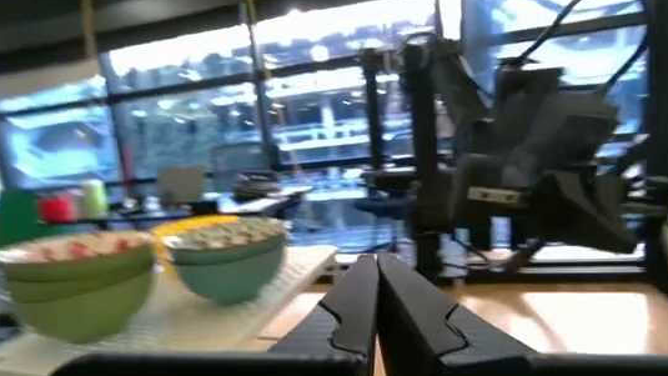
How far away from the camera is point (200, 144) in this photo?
3658 millimetres

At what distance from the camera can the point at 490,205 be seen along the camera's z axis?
1.136ft

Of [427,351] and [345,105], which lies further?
[345,105]

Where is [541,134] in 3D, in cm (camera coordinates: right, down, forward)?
(19.7, -5.1, 38.1)

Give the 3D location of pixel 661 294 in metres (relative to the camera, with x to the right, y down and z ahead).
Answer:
(0.499, 0.162, 0.596)

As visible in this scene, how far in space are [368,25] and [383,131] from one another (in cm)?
213.1

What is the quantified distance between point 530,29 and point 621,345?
2.987 meters

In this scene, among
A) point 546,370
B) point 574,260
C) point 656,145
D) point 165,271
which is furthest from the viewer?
point 574,260

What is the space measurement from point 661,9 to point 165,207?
2.329 meters

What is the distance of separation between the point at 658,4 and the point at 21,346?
0.874 metres

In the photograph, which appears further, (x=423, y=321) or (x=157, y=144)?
(x=157, y=144)

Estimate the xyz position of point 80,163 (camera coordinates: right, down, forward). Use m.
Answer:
(-2.417, -0.236, 3.877)

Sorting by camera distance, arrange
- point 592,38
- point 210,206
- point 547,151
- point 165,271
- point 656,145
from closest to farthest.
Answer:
point 547,151 → point 165,271 → point 656,145 → point 210,206 → point 592,38

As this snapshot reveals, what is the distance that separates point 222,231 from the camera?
46.1 centimetres

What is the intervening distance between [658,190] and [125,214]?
2.432 m

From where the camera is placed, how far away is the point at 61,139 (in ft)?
12.742

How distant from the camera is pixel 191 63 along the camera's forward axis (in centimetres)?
357.5

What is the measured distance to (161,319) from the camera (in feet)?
1.254

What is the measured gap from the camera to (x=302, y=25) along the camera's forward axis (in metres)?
3.325

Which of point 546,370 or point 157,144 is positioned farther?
point 157,144

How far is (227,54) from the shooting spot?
349.5 cm

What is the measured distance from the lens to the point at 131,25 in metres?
3.511

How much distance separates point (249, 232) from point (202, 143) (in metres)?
3.403
